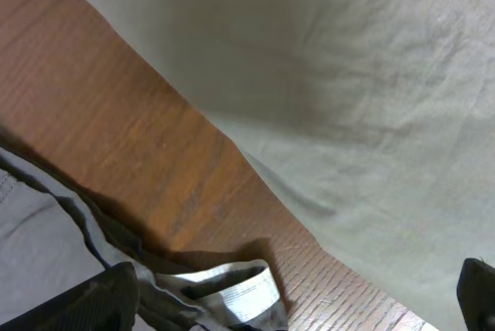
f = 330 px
Still short of the grey cloth located at <47, 234> after the jaws advance 5.3 cm straight ahead? Answer yes or no.
Answer: Yes.
Based on this wrist cam shot, is the grey cloth located at <47, 234> left of where the TCP is now? Answer yes or no.
Answer: Yes.
